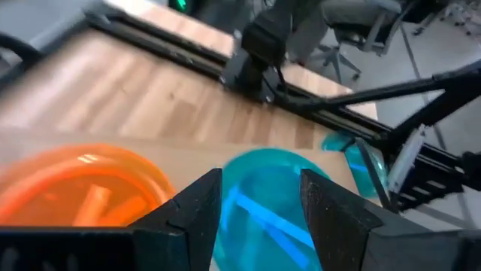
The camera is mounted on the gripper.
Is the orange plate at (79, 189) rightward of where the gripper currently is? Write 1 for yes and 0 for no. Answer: 0
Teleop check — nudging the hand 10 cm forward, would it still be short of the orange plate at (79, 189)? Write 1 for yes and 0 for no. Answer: 0
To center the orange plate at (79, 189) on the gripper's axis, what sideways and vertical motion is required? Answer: 14.9 cm to the left, then 5.6 cm down
